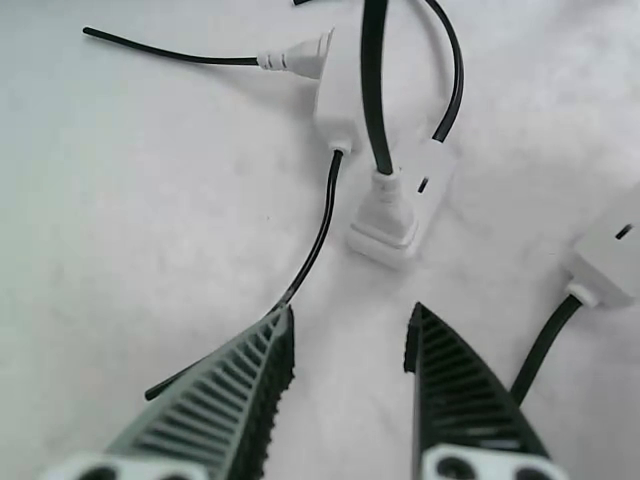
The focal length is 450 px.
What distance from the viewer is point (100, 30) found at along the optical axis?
0.28m

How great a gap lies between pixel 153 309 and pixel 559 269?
0.573ft

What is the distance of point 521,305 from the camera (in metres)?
0.18

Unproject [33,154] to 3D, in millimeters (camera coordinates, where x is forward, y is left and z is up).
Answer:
(257, 162, 48)

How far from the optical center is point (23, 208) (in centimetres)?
24.0

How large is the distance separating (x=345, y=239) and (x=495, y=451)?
0.431 feet

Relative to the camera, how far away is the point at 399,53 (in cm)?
23.1

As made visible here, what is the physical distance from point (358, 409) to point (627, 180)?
14.6cm

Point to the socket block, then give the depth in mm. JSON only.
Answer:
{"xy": [439, 168], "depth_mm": 193}

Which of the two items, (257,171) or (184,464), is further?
(257,171)

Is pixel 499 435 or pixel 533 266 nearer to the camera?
pixel 499 435

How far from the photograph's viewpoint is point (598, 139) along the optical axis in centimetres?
19.6

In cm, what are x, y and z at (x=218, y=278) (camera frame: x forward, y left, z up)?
(21.0, 4.7, -1.8)

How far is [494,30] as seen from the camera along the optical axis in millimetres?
224

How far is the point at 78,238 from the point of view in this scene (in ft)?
0.73

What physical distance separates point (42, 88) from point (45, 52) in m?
0.03

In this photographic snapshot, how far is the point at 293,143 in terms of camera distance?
0.742 ft

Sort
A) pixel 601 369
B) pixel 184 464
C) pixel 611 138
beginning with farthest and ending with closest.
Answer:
pixel 611 138 > pixel 601 369 > pixel 184 464
